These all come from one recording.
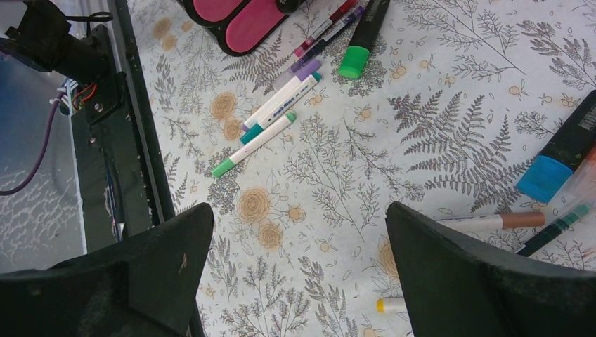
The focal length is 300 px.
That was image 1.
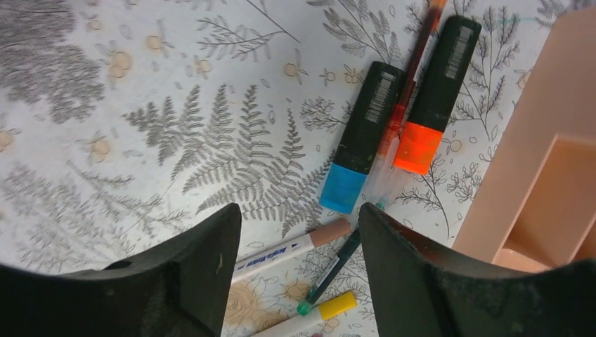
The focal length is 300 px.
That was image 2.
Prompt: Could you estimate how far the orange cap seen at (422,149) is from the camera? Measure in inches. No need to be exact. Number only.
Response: 8

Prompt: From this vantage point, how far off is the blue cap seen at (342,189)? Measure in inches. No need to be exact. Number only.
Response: 8

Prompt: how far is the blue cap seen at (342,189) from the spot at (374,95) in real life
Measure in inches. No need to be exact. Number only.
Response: 3

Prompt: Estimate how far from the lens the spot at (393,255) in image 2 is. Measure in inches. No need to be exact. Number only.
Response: 4

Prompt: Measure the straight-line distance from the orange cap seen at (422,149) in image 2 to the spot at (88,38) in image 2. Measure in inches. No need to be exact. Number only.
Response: 9

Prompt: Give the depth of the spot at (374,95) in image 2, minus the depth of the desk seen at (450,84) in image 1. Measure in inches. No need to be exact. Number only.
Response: -4

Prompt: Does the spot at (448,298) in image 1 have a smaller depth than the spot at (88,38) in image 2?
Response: yep

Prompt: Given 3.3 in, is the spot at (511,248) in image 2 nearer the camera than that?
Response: nope

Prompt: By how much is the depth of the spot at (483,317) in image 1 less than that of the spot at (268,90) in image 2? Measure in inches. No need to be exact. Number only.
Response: 5

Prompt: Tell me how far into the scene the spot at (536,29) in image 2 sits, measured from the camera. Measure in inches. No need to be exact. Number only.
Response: 8

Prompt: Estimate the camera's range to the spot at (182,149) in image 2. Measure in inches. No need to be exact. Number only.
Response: 8

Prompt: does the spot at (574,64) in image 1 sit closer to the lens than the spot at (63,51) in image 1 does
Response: yep

